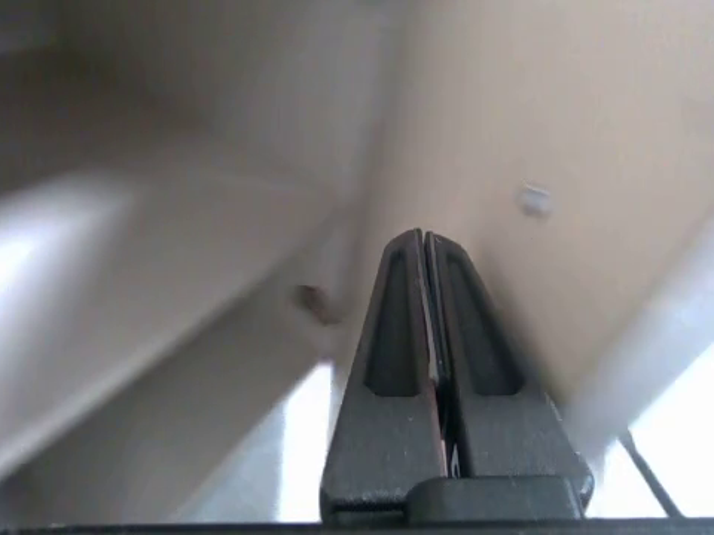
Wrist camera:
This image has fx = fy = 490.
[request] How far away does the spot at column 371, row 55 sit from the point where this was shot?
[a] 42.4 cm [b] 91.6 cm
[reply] a
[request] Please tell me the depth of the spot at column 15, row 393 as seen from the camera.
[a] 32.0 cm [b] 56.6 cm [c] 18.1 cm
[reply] a
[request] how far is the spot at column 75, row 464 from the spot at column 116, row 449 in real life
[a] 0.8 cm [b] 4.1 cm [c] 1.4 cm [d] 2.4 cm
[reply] b
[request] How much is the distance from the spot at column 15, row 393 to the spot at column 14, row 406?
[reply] 1.0 cm
